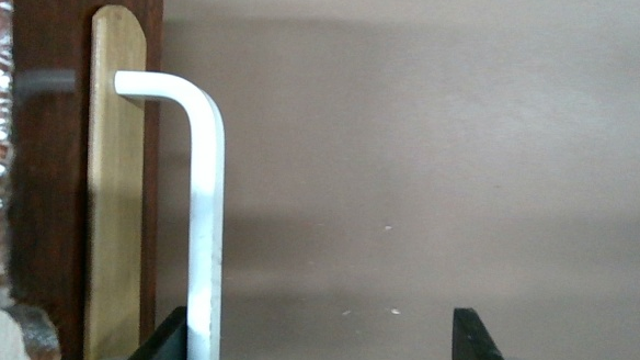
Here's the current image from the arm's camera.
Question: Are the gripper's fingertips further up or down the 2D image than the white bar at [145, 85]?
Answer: Down

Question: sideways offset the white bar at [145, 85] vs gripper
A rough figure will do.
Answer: Left by 6 centimeters

